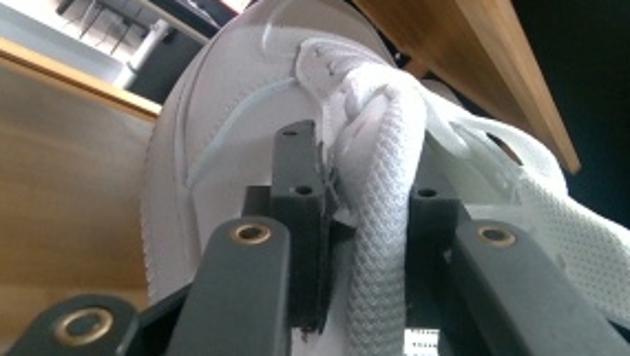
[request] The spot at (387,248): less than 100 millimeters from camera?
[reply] Yep
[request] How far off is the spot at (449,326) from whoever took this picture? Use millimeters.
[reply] 78 millimeters
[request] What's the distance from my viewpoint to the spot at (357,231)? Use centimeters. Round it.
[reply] 8 centimeters
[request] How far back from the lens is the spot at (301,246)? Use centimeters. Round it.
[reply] 8 centimeters
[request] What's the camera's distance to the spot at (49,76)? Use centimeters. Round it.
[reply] 32 centimeters
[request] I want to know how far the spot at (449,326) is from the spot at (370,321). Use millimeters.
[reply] 13 millimeters
